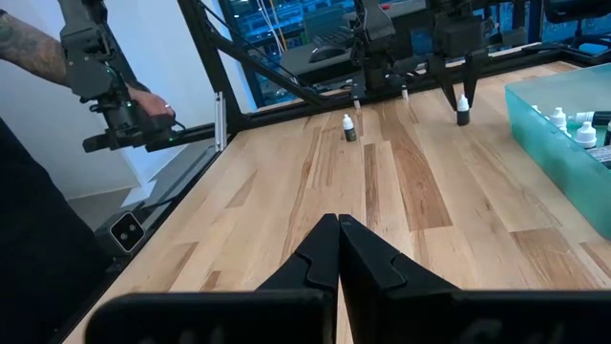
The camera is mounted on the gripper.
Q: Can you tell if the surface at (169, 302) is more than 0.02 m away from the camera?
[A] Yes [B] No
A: [A] Yes
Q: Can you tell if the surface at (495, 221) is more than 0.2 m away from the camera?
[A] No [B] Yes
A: [B] Yes
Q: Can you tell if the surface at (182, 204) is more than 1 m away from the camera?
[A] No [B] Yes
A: [A] No
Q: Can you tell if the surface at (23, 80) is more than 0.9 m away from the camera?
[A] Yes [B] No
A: [A] Yes
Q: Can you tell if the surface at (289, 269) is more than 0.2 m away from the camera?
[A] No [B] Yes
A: [A] No
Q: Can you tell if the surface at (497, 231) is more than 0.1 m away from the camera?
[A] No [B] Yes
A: [B] Yes
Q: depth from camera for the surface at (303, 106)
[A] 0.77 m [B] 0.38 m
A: [A] 0.77 m
